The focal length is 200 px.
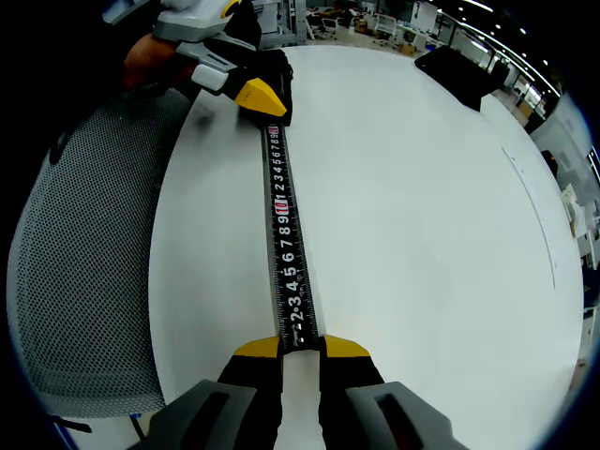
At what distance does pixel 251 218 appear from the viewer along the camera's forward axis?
15.8 centimetres

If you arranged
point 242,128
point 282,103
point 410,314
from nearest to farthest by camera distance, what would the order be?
point 410,314
point 282,103
point 242,128

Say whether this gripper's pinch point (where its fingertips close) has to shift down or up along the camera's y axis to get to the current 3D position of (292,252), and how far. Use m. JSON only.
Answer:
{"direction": "up", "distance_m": 0.052}

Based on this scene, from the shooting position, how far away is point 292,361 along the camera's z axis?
120mm

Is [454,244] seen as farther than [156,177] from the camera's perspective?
No

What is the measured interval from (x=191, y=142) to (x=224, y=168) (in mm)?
79

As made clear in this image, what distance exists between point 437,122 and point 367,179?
19.2 centimetres

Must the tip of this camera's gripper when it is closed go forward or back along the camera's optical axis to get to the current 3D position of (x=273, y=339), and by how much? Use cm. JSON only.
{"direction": "back", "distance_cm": 3.0}

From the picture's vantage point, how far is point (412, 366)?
0.374 feet

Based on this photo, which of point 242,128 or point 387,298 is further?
point 242,128

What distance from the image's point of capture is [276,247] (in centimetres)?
13.2

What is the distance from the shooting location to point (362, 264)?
143 mm

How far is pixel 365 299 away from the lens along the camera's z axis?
135 mm

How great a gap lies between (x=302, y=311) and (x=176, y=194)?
16.6 cm

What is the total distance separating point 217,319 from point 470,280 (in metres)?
0.222

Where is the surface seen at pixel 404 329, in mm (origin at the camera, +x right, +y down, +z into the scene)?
(78, 70, 125)

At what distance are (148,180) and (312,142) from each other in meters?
0.201

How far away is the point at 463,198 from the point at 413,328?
0.153 metres

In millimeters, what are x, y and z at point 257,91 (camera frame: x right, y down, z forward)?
(-41, -134, 143)

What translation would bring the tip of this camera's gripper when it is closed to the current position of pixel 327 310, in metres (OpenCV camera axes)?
(0.014, -0.010, 0.007)

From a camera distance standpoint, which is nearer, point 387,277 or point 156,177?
point 387,277

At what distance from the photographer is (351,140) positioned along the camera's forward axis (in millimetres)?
187

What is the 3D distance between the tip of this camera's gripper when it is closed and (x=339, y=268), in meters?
0.049

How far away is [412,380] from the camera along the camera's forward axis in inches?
4.31

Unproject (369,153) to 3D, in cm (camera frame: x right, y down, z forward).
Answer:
(6.9, -8.6, 18.1)

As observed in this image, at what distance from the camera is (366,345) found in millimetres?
123

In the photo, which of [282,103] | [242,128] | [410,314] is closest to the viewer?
[410,314]
